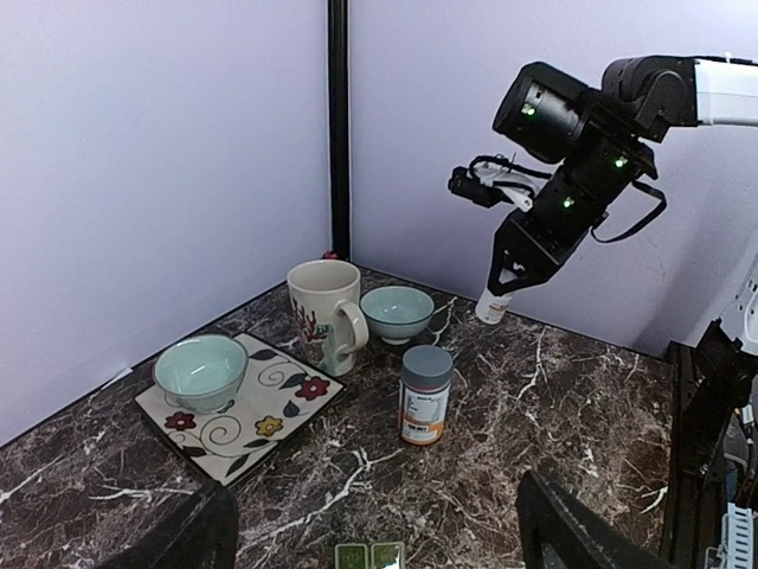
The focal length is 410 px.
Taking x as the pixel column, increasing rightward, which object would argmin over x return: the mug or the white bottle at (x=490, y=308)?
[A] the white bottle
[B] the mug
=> [B] the mug
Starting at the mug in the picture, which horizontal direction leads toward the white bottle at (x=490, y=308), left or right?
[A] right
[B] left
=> [A] right
